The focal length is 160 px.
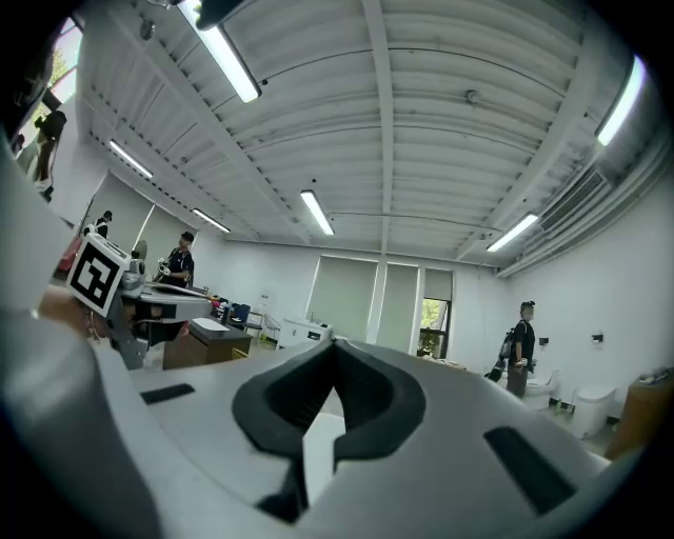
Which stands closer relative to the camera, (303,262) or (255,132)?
(255,132)

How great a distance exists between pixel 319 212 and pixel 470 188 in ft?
6.79

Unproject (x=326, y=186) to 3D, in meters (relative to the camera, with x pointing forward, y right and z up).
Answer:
(2.175, -0.164, 1.134)

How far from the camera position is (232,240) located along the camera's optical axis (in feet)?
16.20

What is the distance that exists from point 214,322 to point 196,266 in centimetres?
445.5

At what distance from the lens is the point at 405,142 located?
1.30 meters

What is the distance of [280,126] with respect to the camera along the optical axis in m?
1.34

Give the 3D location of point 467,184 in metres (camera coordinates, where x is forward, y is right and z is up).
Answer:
(1.505, 1.564, 0.976)

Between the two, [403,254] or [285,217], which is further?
[403,254]

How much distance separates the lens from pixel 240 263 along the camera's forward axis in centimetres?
451.3

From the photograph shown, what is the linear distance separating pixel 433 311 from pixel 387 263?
4.956 feet

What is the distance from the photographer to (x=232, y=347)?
1054 mm

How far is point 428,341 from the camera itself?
302.7 centimetres

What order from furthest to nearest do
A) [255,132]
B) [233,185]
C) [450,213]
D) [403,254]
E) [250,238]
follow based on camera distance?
[250,238]
[403,254]
[233,185]
[450,213]
[255,132]

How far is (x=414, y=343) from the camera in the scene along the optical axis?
9.563 feet

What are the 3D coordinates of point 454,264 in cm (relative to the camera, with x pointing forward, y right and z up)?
(319.0, 266.2, 0.4)

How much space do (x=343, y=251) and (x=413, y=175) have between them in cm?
253.9

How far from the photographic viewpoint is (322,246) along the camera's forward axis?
3.88 metres

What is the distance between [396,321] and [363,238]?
1.94m

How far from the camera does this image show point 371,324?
326.3 cm

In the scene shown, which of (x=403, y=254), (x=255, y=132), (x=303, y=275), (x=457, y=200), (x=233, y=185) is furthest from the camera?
(x=303, y=275)

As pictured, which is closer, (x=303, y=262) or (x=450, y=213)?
(x=450, y=213)

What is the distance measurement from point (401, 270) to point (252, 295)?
396.0 cm
